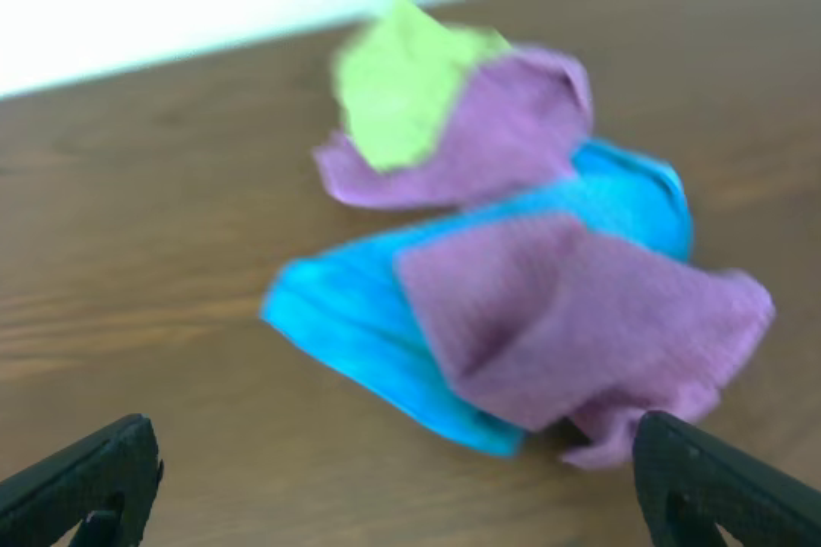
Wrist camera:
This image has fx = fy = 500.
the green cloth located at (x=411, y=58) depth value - 42.0 centimetres
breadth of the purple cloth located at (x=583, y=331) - 10.7 centimetres
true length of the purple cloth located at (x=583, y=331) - 18.1 centimetres
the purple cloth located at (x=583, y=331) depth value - 24.2 centimetres
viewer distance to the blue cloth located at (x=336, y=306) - 34.7 centimetres
